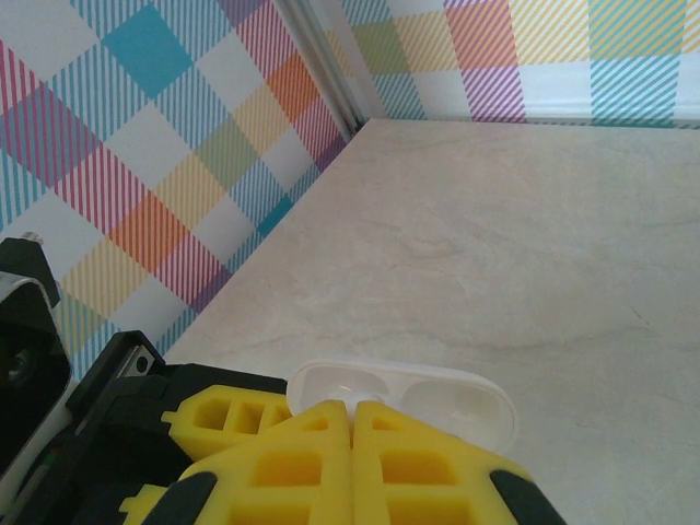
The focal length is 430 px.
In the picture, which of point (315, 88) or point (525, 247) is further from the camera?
point (315, 88)

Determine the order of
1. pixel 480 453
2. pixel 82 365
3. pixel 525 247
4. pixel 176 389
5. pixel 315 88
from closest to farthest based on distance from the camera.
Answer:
pixel 480 453 < pixel 176 389 < pixel 525 247 < pixel 82 365 < pixel 315 88

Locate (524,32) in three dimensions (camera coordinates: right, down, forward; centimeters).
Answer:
(22.3, -28.8, 52.9)

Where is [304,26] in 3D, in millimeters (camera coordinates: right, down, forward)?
(-67, -393, 707)

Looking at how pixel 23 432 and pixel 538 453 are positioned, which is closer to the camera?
pixel 23 432

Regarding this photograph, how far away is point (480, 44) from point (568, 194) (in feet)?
0.79

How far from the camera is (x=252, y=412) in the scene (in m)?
0.14

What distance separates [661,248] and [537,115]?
0.28 m

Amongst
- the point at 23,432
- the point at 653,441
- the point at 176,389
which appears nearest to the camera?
the point at 23,432

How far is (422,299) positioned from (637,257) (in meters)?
0.21

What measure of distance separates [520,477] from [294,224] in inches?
25.50

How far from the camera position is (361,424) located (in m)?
0.08

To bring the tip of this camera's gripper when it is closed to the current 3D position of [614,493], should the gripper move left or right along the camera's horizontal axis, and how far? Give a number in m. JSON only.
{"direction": "right", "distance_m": 0.194}

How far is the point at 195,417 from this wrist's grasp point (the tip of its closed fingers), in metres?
0.06

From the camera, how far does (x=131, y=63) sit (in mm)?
555

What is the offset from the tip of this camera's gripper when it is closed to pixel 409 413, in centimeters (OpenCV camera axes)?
(1.6, 0.5, 2.1)

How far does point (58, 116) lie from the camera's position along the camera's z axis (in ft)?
1.68

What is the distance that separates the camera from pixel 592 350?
377mm

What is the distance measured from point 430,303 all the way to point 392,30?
0.42 m

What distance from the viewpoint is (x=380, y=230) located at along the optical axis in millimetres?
597

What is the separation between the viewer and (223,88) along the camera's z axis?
2.146 ft

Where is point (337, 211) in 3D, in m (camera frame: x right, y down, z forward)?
(-0.012, -0.081, 0.665)

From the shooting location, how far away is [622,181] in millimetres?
475

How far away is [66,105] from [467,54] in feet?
1.72

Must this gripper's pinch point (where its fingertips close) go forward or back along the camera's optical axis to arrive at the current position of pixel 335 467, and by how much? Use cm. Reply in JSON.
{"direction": "back", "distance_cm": 2.8}

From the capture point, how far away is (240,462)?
0.218 feet
